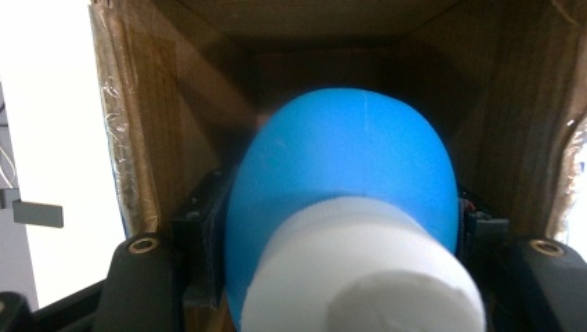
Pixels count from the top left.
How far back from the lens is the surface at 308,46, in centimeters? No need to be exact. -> 19
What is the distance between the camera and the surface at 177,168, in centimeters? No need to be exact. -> 7
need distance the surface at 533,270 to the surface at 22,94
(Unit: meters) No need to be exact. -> 0.32
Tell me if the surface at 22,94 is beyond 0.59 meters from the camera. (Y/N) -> N
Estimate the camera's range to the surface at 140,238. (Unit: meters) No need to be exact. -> 0.07
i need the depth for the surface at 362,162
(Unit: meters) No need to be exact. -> 0.07
